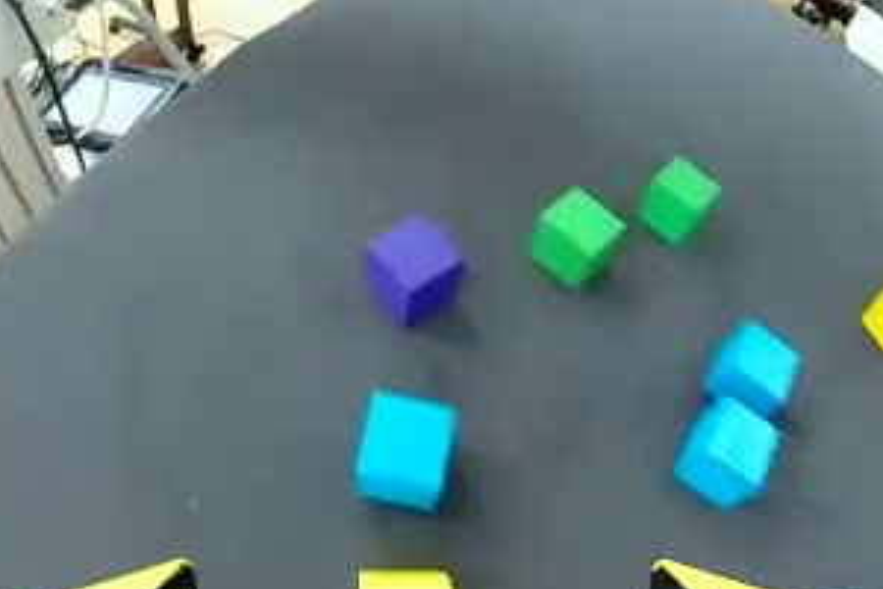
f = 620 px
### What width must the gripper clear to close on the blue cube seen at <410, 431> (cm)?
3.1 cm

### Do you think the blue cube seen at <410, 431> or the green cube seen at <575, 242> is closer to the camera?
the blue cube

